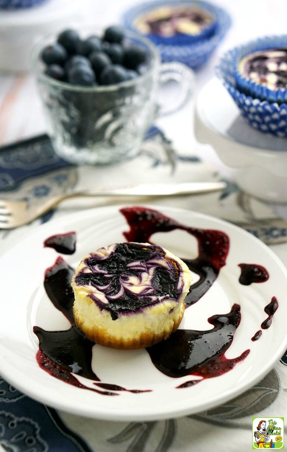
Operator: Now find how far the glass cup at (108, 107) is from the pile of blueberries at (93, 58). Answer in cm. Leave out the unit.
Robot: 3.8
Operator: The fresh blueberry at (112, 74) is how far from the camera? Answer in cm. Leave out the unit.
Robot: 50.9
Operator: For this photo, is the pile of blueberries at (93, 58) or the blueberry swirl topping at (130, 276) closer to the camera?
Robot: blueberry swirl topping
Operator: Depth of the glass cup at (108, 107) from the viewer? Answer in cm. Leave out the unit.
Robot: 51.1
